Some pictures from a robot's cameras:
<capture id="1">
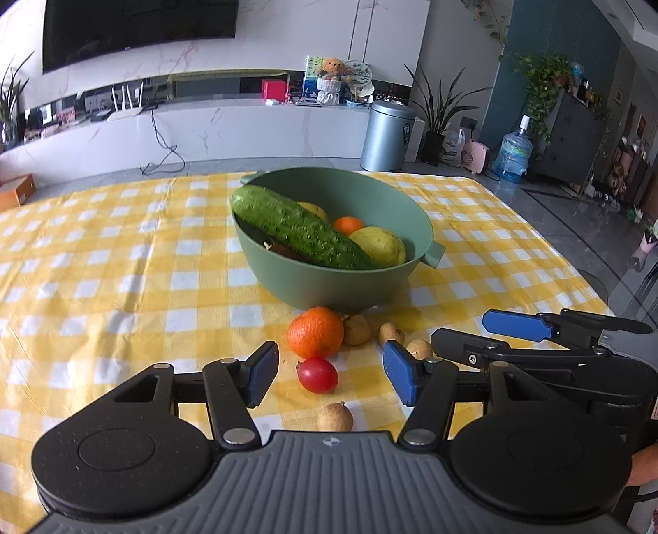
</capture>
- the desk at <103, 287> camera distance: 0.267 m
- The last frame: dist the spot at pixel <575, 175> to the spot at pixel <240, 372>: 3.727 m
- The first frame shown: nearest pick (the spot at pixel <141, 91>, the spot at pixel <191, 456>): The spot at pixel <191, 456>
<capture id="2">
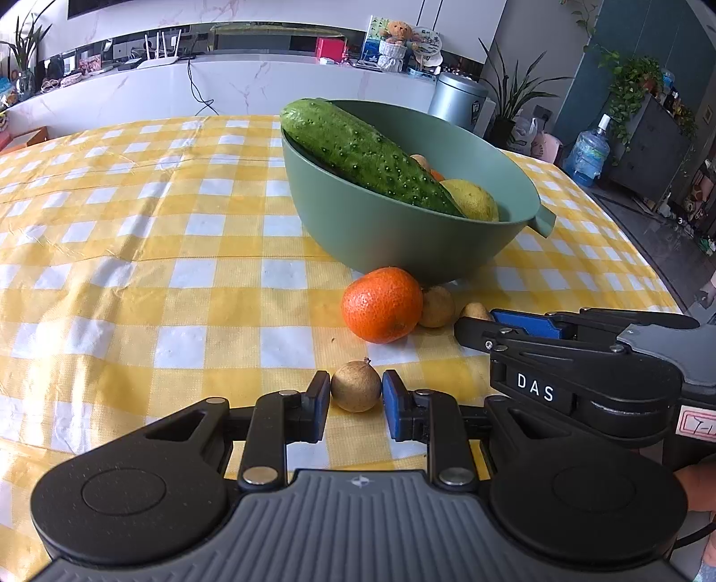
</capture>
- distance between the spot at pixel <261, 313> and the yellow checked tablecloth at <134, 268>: 0.103 m
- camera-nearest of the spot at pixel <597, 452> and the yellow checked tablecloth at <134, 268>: The spot at pixel <597, 452>
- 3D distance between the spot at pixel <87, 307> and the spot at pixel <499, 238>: 0.260 m
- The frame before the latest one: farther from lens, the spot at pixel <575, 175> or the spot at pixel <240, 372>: The spot at pixel <575, 175>
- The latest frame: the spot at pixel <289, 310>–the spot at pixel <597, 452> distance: 0.177 m
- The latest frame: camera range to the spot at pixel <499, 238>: 0.181 m
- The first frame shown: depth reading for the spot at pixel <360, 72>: 1.587 m
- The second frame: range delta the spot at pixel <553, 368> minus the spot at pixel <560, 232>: -0.253 m
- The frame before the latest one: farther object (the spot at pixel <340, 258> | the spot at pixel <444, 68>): The spot at pixel <444, 68>
